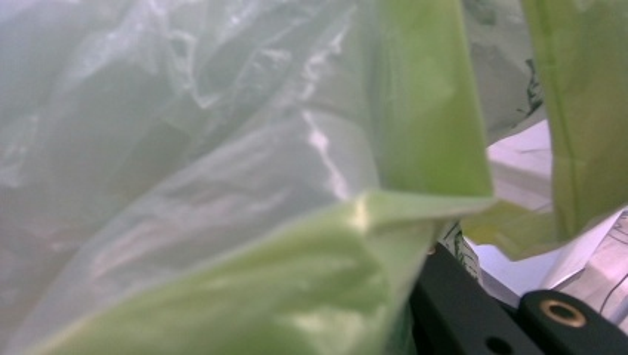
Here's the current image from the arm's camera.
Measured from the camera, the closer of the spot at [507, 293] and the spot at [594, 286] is the spot at [507, 293].
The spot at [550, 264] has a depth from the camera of 1.6 meters.
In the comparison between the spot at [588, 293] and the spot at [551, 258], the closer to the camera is the spot at [551, 258].
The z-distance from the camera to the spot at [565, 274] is 1.8 meters.
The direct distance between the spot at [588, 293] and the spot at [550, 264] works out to 0.7 meters.
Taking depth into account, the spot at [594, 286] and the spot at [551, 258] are 0.8 meters apart.
